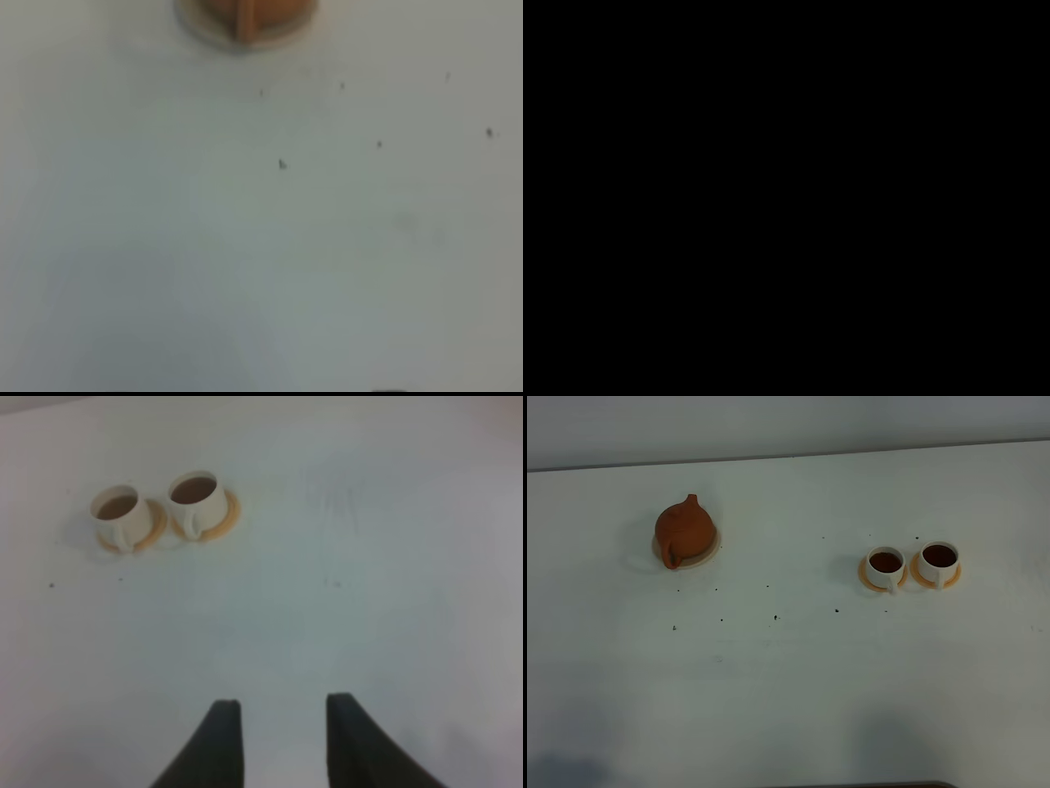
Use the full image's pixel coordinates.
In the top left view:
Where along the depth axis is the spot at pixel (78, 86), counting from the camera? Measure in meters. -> The depth is 0.350 meters.
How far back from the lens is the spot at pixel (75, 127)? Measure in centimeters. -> Estimated at 33.4 centimeters.
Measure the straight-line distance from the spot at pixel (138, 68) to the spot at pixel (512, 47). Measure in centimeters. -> It's about 18.7 centimeters.
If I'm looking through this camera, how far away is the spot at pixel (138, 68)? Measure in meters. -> I'd estimate 0.359 meters.
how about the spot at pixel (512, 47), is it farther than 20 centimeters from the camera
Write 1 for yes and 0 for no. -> 1
